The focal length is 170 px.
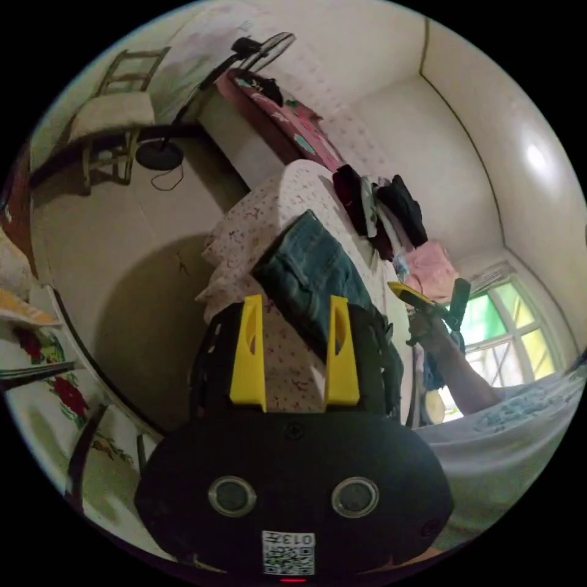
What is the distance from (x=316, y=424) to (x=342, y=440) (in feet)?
0.034

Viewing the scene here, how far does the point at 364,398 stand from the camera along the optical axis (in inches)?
2.39

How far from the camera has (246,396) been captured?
0.202ft

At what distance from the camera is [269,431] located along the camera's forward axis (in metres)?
0.045

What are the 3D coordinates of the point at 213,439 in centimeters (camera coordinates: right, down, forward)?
(-2.7, 4.7, 4.1)

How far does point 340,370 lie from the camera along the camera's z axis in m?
0.072

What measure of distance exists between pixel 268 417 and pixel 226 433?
0.016 m

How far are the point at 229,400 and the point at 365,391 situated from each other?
2.26 inches

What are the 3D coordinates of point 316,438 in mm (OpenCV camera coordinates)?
(6, 44, 44)

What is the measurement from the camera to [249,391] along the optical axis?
0.064 metres

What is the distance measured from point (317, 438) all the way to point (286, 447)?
10mm

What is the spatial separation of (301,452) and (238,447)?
2.0 cm

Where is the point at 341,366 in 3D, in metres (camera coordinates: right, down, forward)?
(0.021, 0.031, 0.073)

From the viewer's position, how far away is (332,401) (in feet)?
0.201

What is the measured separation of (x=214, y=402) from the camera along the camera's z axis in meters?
0.058

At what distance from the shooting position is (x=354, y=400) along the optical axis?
60mm

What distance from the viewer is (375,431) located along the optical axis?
43 millimetres
